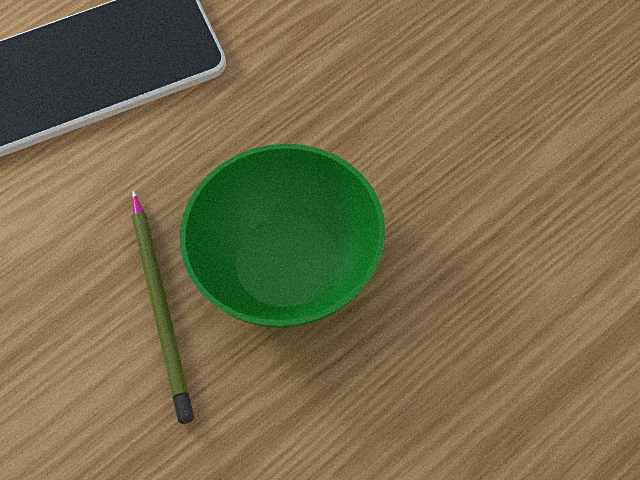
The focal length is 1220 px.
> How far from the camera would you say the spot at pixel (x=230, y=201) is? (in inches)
~25.8 inches
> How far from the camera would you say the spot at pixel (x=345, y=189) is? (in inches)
~25.5 inches
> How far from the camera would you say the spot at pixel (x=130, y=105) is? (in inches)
~27.7 inches
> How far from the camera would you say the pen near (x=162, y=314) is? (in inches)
~25.0 inches
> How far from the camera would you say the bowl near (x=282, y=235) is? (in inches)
~25.9 inches
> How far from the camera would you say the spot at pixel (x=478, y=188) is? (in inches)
~26.4 inches
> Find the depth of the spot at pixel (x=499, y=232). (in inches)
~25.9 inches
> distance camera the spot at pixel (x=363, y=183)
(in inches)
~24.9 inches
